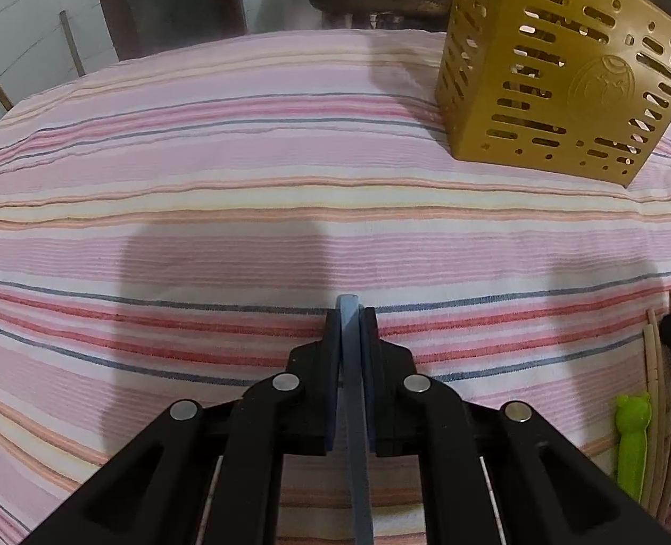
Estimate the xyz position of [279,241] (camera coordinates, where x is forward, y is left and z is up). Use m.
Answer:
(0.141, 0.025, 0.013)

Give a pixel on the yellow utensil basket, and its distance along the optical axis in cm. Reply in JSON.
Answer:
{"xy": [562, 77], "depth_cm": 11.1}

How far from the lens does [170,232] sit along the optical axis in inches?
5.66

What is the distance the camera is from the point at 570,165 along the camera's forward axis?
0.526 ft

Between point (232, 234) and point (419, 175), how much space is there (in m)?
0.10

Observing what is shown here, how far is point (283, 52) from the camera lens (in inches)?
8.90

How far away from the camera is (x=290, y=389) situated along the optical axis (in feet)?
0.25

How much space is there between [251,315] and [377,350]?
0.06m

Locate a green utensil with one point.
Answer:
(631, 438)

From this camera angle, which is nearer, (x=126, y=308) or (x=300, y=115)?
(x=126, y=308)

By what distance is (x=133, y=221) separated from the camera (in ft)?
0.48

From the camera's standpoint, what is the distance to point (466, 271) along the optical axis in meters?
0.13

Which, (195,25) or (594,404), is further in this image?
(195,25)

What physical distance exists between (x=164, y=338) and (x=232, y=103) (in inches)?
6.17

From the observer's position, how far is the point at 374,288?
5.15 inches

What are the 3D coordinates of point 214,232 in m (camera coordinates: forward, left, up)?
(0.144, 0.056, 0.018)

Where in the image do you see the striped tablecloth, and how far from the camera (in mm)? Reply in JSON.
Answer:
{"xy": [243, 199], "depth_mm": 152}

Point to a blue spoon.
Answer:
(357,412)

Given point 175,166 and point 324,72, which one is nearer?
point 175,166

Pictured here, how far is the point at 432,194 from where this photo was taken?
0.503 ft

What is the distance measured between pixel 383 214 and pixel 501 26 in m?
0.10
